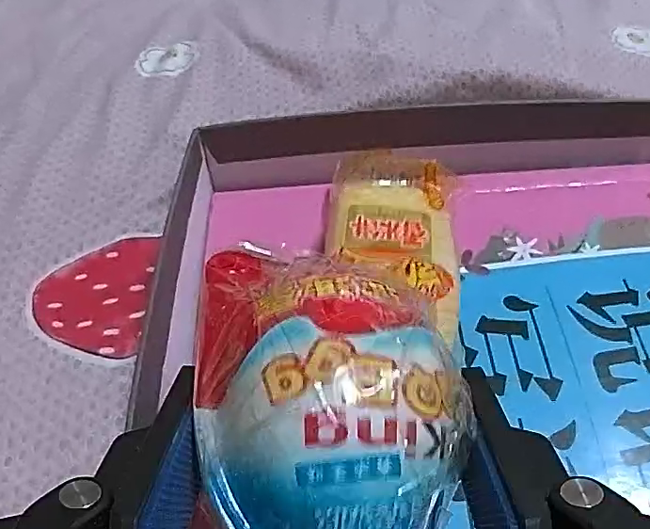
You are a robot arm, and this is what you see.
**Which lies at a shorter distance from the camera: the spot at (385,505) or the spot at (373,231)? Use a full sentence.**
Of the spot at (385,505) and the spot at (373,231), the shallower in depth is the spot at (385,505).

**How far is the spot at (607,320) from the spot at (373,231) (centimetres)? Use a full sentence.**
The distance from the spot at (607,320) to the spot at (373,231) is 8.4 cm.

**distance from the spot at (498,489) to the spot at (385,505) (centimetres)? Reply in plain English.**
Straight-line distance, the spot at (498,489) to the spot at (385,505): 1.8 cm.

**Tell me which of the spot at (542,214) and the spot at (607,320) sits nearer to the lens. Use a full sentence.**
Between the spot at (542,214) and the spot at (607,320), the one that comes first in depth is the spot at (607,320).

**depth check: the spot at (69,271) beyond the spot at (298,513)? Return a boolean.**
True

